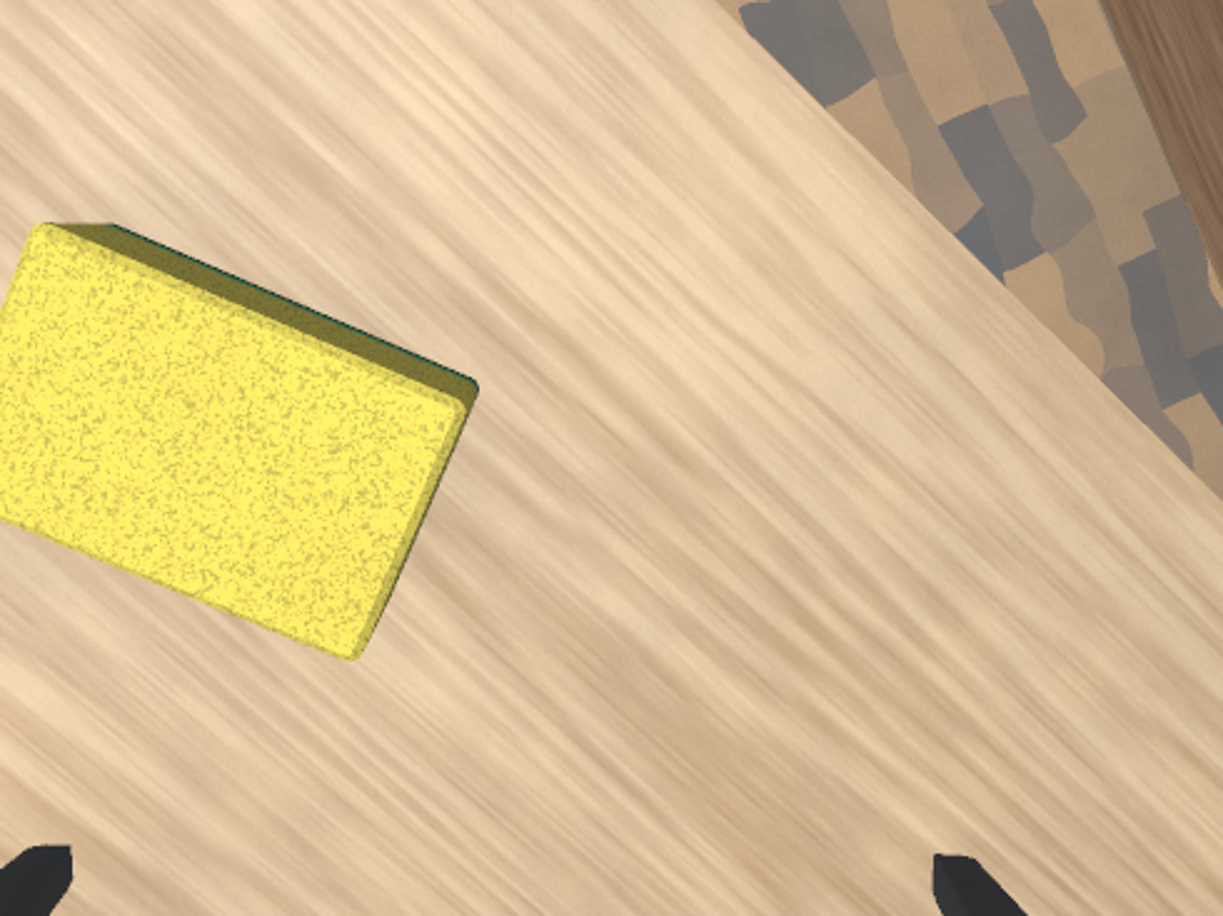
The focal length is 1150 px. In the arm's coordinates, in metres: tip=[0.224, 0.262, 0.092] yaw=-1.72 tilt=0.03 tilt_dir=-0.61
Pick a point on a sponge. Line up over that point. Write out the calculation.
Sponge: pixel (205, 433)
Where the gripper would land: (541, 538)
Gap right in the image ≈ -0.070 m
Gap up in the image ≈ 0.032 m
Image right, in the arm's axes = (cos(yaw), sin(yaw)) = (cos(-1.72), sin(-1.72)) = (-0.149, -0.989)
Image up, in the arm's axes = (-sin(yaw), cos(yaw)) = (0.989, -0.149)
Move = gap right × image right + gap up × image up = -0.070 × (-0.149, -0.989) + 0.032 × (0.989, -0.149) = (0.042, 0.064) m
Target = tip + move = (0.224, 0.262) + (0.042, 0.064) = (0.266, 0.326) m
Distance to move = √(0.042² + 0.064²) = 0.077 m
Lined up before the move (within 0.02 m)? 0.077 ≥ 0.02, so no
